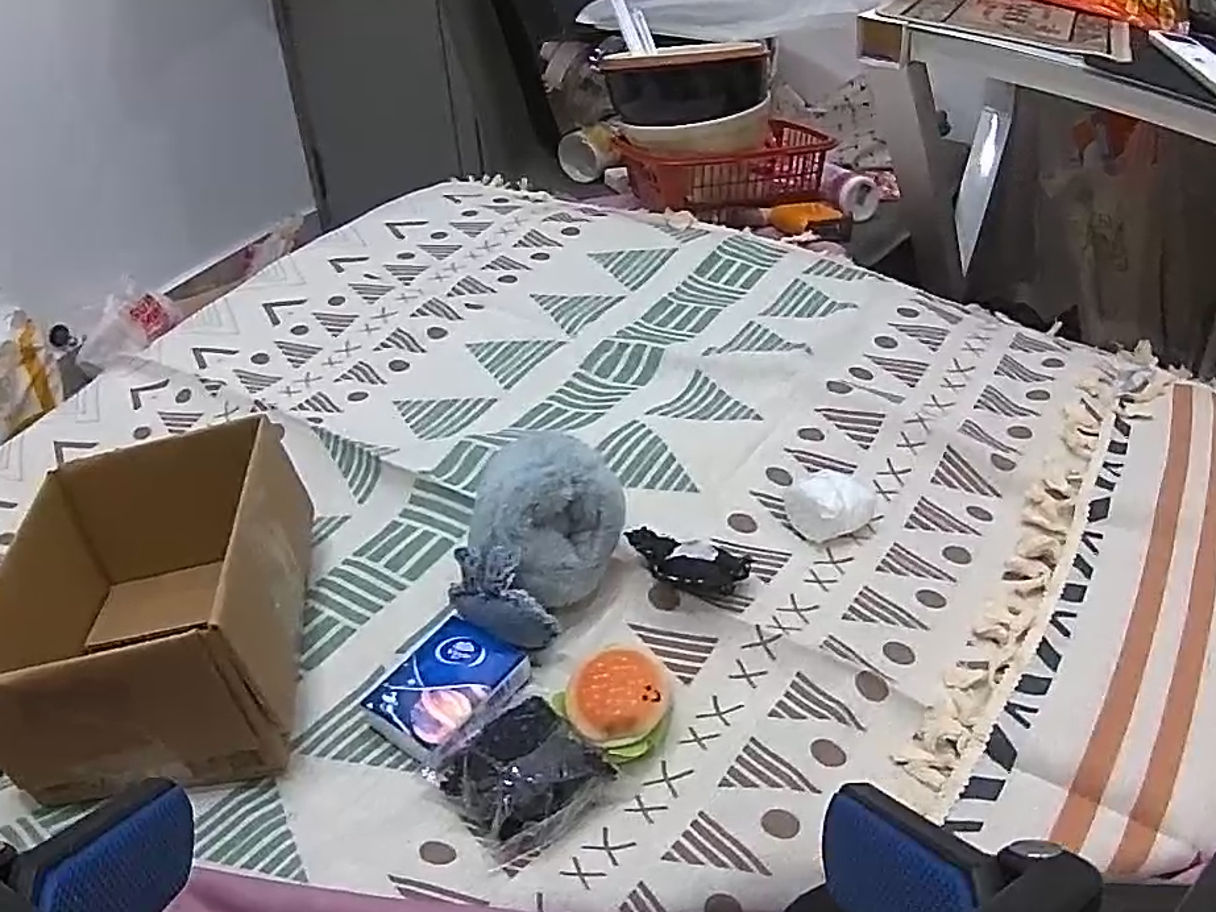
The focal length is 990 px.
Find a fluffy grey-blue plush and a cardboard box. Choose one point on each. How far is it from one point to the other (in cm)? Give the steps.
Fluffy grey-blue plush: at (552, 505), depth ≈ 48.1 cm
Cardboard box: at (106, 659), depth ≈ 40.0 cm
Gap across the image ≈ 20.8 cm
Depth gap = 48.1 - 40.0 = 8.1 cm
Straight-line distance = √(gap across the image² + depth gap²) = √(20.8² + 8.1²) = 22.3 cm
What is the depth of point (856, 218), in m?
0.876
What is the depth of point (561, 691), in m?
0.484
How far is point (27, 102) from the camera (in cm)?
140.1
